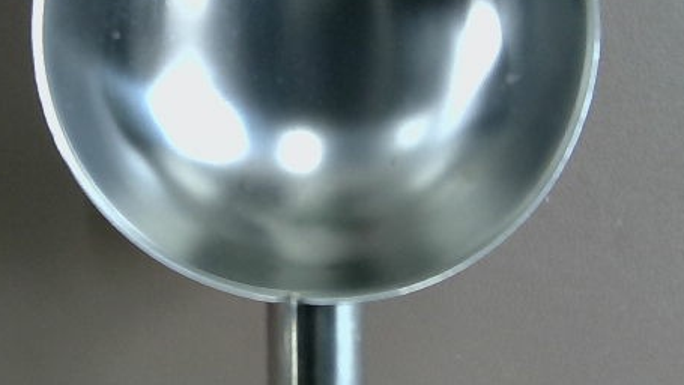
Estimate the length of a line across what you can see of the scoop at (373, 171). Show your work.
Physical size ≈ 8.7 cm
Edge pixels: (72, 171), (559, 171)
Size in pixels = 559 − 72 = 487 px
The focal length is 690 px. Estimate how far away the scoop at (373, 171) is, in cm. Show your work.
Depth = focal length × physical size ÷ size in pixels = 690 × 8.7 ÷ 487 = 12.3 cm
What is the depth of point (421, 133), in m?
0.13
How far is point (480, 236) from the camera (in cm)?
12.3
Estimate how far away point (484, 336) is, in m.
0.18
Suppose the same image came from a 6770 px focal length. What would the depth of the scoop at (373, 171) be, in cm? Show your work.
Depth = focal length × physical size ÷ size in pixels = 6770 × 8.7 ÷ 487 = 120.9 cm
